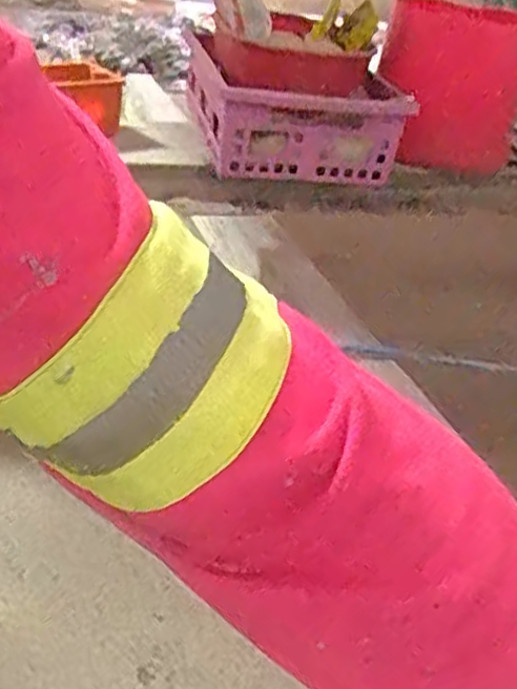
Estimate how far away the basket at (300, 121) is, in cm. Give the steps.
Endpoints: (187, 97), (396, 150)
True span ≈ 19.0 cm
Span in the image = √((396 - 187)² + (150 - 97)²) = 216 px
Focal length ≈ 740 px
Distance from the camera = focal length · true span / span in the image = 740 · 19.0 / 216 = 65.1 cm
